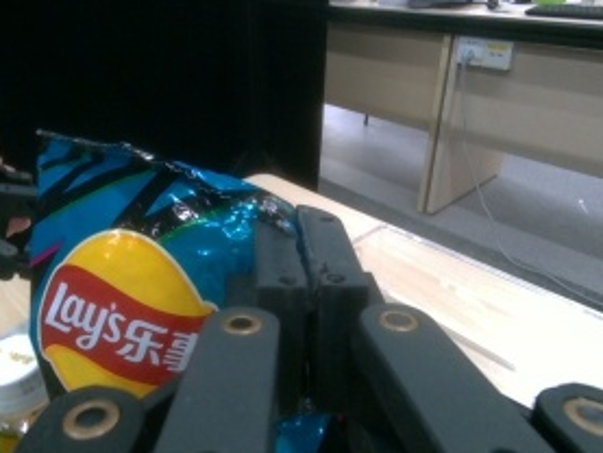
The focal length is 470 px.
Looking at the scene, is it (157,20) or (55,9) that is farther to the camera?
(157,20)

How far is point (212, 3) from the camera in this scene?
1374 millimetres

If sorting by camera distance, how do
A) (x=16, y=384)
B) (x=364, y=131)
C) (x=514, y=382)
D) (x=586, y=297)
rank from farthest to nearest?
(x=364, y=131), (x=586, y=297), (x=514, y=382), (x=16, y=384)

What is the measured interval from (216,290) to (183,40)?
141.2cm

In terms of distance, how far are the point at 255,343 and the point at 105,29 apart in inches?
53.60

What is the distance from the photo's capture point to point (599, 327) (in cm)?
46.2

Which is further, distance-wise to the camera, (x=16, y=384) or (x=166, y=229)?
(x=16, y=384)

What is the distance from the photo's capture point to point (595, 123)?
4.434 feet

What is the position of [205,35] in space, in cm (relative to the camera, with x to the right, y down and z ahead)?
(-29.2, -57.8, 139.8)

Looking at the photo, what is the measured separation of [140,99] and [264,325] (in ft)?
4.62

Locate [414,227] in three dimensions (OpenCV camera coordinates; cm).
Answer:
(40.9, 0.3, 179.6)

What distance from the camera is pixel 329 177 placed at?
7.013 ft

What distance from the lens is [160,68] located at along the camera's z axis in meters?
1.34

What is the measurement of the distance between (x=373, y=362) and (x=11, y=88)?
1319 mm

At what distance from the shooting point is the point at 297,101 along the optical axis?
146.8 centimetres

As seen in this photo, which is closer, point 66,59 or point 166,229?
point 166,229

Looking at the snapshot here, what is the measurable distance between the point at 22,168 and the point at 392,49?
49.01 inches

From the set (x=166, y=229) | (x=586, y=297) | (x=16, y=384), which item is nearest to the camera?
(x=166, y=229)

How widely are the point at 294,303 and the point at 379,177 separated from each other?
6.892 feet

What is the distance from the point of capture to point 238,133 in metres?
1.61

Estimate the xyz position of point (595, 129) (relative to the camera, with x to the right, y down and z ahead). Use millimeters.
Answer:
(787, -263, 1358)

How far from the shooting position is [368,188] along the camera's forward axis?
6.712 feet

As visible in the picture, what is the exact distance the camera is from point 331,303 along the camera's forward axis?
0.08m
